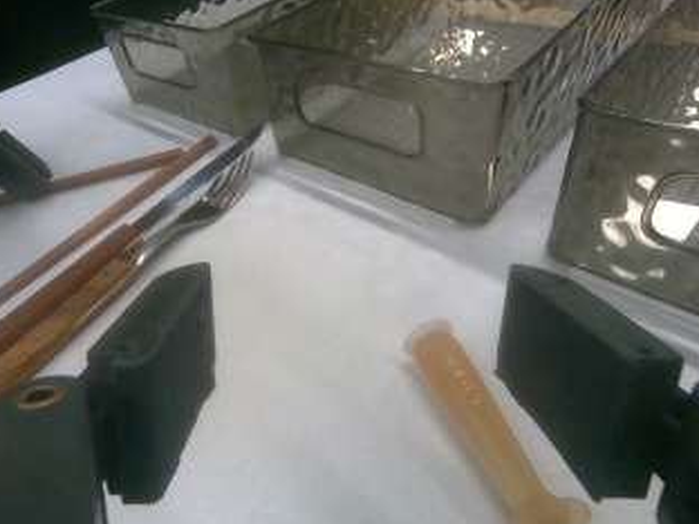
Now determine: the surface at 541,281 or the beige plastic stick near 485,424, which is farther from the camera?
the beige plastic stick near 485,424

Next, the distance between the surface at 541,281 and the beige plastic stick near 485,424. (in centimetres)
8.8 centimetres

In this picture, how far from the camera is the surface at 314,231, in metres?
0.264 metres

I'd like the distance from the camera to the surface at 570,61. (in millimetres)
251 millimetres

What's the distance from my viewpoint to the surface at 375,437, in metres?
0.180 metres

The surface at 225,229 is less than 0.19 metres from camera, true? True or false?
false

